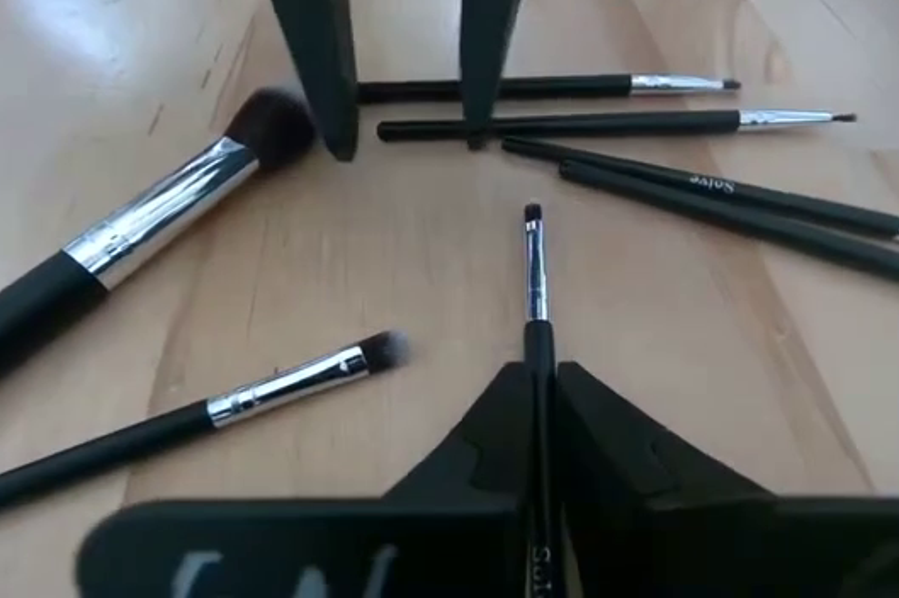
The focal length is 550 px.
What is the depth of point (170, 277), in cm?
10.1
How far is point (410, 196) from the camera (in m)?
0.112
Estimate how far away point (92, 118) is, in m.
0.120
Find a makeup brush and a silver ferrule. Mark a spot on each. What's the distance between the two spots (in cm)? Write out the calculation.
Makeup brush: pixel (56, 293), depth ≈ 9.3 cm
Silver ferrule: pixel (143, 225), depth ≈ 10.1 cm
Gap in the image plane ≈ 1.6 cm
Depth gap = 10.1 - 9.3 = 0.8 cm
Straight-line distance = √(gap in the image plane² + depth gap²) = √(1.6² + 0.8²) = 1.8 cm
